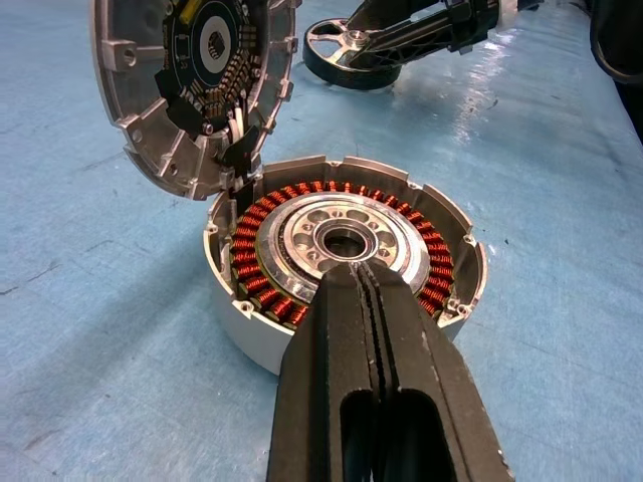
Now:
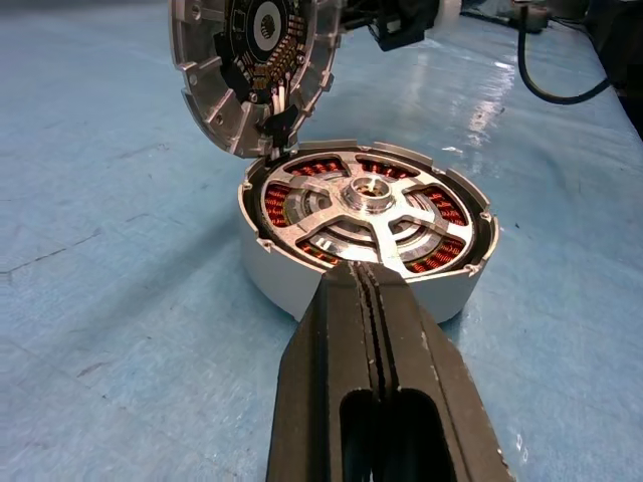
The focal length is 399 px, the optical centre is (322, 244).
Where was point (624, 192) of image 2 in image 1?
[617, 197]
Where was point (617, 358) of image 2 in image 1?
[606, 399]
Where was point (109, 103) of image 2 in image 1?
[72, 103]
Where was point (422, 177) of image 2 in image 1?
moved
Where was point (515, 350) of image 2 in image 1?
[501, 394]
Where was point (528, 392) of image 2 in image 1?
[513, 444]
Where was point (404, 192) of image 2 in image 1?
moved
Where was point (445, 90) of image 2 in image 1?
[435, 80]
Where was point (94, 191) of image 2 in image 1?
[53, 213]
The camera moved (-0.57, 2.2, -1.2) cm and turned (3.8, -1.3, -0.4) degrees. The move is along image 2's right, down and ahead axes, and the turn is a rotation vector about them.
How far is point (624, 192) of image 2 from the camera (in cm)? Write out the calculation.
In image 1: (617, 197)
Lens distortion: small
With the camera's turn undone = (617, 197) rotated by (-3.8, 1.3, 0.4) degrees = (630, 225)
Shift in y = 225 - 192 = 33 px
Pixels from centre = 225 - 244 = -19 px
Depth = (focal length · move down - pixels from centre · move ahead) / shift = (399 · 2.2 - (-19) · (-1.2)) / 33 = (877.8 - 22.8) / 33 = 855 / 33 = 25.9 cm
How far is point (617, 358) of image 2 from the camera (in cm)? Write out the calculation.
In image 1: (606, 399)
Lens distortion: small
With the camera's turn undone = (606, 399) rotated by (-3.8, 1.3, 0.4) degrees = (627, 435)
Shift in y = 435 - 358 = 77 px
Pixels from centre = 435 - 244 = 191 px
Depth = (focal length · move down - pixels from centre · move ahead) / shift = (399 · 2.2 - 191 · (-1.2)) / 77 = (877.8 - (-229.2)) / 77 = 1107 / 77 = 14.4 cm
